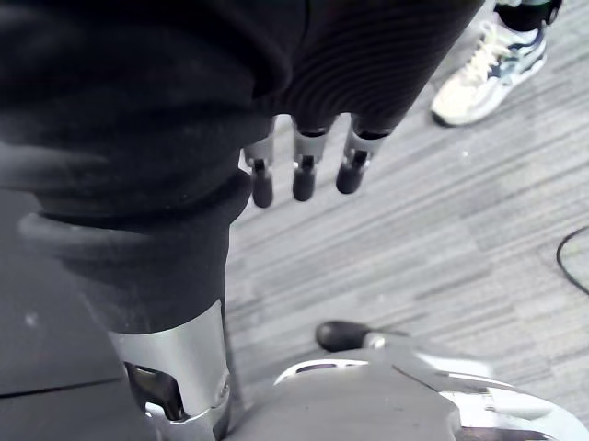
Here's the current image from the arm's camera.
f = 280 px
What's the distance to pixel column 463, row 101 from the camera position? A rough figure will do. 52 cm.
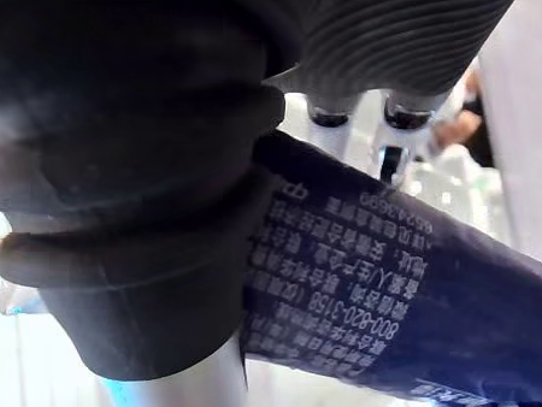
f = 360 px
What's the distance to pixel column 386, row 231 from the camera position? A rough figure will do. 8 cm.
